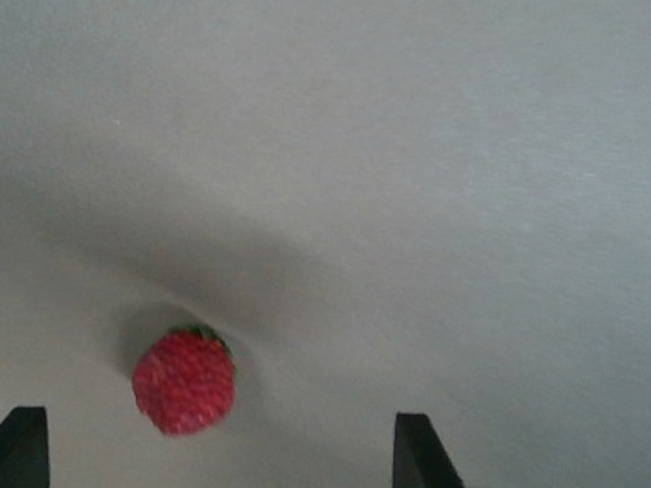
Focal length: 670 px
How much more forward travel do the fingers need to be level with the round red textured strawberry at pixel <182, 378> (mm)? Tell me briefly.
28 millimeters.
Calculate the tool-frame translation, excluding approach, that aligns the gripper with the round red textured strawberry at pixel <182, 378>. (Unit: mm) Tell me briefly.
Shift it 13 millimeters left and 10 millimeters up.
